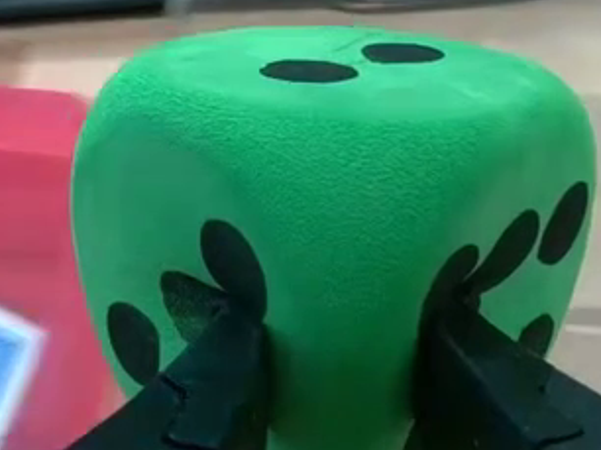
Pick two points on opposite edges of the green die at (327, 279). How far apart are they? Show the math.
Actual size ~ 9.9 cm
Endpoints: (77, 244), (563, 313)
Size in the image = sqrt((563 - 77)**2 + (313 - 244)**2) = 491 px
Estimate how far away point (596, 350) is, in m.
0.251
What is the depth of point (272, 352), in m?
0.091
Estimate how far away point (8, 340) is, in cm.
29.5
